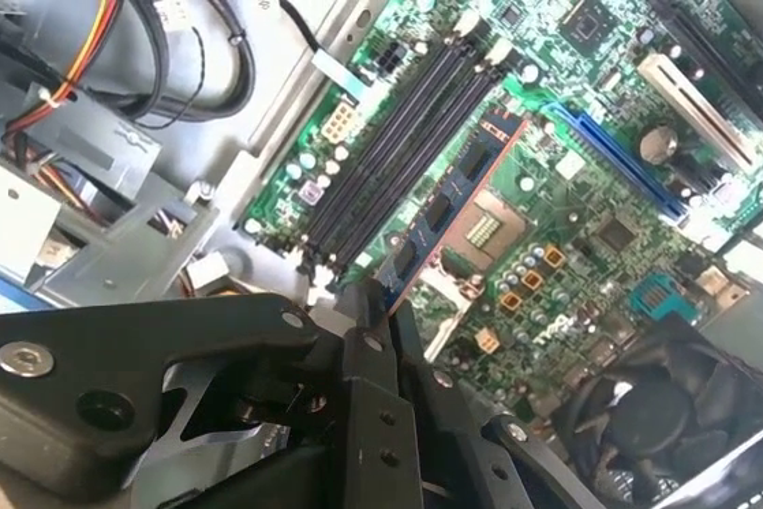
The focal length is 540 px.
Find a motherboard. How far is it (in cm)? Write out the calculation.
Location: (578, 228)
Edges: (365, 39), (745, 291)
Span in the image = √((745 − 365)² + (291 − 39)²) = 456 px
True span ≈ 25.3 cm
Distance = focal length × true span / span in the image = 540 × 25.3 / 456 = 30.0 cm
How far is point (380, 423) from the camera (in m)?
0.09
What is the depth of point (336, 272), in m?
0.33
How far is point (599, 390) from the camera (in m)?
0.31
